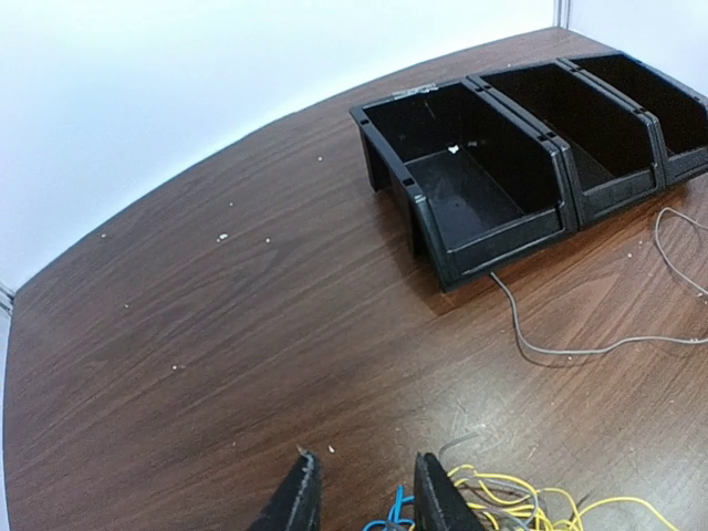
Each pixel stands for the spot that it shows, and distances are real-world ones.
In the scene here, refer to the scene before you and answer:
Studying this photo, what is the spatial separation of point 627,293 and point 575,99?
0.21 metres

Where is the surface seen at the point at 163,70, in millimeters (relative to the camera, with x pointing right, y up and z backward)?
(-255, 263, -378)

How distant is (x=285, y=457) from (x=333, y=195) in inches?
9.67

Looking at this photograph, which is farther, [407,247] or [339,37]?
[339,37]

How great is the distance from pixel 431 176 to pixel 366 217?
0.260 feet

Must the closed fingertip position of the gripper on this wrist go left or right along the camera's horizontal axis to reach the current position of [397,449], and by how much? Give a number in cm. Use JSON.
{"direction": "right", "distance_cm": 2.0}

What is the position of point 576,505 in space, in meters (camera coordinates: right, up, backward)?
(0.129, -0.138, -0.171)

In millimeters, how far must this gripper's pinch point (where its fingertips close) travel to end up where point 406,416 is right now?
143

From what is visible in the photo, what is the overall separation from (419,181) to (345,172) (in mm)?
82

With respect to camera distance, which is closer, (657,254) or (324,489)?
(324,489)

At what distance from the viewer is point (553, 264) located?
0.890ft

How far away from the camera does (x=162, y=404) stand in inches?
10.29

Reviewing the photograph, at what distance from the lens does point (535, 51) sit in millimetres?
508

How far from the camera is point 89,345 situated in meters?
0.31

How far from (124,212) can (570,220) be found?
0.52m

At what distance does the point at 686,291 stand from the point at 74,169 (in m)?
0.70

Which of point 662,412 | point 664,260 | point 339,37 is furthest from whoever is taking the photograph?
point 339,37

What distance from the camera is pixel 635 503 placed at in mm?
159

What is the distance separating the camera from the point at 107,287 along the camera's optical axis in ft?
1.17

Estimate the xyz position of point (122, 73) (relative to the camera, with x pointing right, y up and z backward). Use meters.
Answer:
(-0.302, 0.254, -0.352)

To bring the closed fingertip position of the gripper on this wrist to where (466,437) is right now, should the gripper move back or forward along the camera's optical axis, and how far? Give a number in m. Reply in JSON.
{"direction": "forward", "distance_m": 0.120}

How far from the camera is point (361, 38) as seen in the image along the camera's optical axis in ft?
1.57

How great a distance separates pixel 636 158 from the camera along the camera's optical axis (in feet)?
0.89

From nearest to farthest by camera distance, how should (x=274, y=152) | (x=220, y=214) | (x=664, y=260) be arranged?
(x=664, y=260), (x=220, y=214), (x=274, y=152)

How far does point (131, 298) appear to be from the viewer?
33.7 centimetres

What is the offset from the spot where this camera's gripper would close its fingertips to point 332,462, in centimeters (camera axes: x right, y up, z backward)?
(-2.1, -6.7, -12.5)

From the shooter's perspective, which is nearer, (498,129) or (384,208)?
(498,129)
